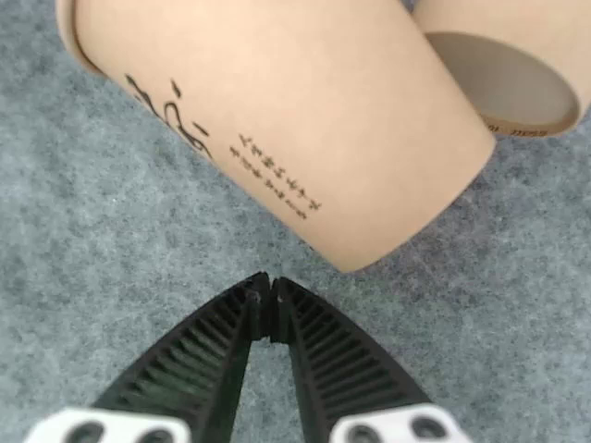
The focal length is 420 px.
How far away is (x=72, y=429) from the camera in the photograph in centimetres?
6.9

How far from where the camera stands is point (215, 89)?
0.081 m

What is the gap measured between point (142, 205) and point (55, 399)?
6.4cm

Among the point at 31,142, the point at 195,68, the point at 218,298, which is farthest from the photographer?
the point at 31,142

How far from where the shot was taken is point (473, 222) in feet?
0.464

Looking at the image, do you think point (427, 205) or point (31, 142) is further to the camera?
point (31, 142)

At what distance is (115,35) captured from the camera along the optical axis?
3.38 inches

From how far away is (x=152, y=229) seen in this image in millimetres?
136

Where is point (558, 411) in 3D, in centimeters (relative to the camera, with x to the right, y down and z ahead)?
(8.7, 6.3, 13.7)

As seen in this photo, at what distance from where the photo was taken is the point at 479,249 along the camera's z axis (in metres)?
0.141

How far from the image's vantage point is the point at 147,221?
0.446 ft

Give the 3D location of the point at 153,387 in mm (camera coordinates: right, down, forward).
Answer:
(-28, 32, 82)

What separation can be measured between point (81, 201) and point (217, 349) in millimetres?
75

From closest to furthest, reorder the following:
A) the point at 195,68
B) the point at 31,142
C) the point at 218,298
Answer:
the point at 195,68 → the point at 218,298 → the point at 31,142

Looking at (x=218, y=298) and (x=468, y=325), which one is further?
(x=468, y=325)

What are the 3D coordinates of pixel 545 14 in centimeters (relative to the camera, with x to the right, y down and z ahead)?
(5.5, -4.6, 9.0)

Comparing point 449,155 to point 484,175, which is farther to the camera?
point 484,175

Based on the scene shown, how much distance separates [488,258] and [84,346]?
0.438 ft

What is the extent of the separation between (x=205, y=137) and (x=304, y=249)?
0.060 meters

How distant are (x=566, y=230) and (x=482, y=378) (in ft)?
0.193

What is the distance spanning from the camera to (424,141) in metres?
0.080

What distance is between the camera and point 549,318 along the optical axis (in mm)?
140

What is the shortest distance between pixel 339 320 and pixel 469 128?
0.054 m
